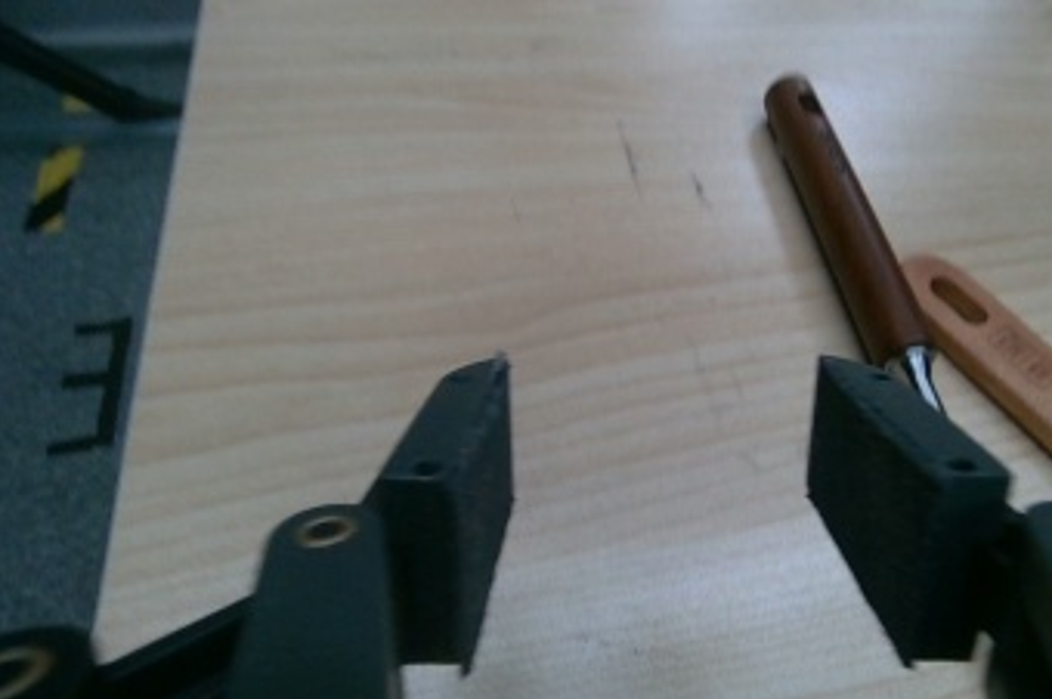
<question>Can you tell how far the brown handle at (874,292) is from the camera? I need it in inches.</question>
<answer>7.5 in</answer>
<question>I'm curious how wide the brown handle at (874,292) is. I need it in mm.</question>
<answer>17 mm</answer>
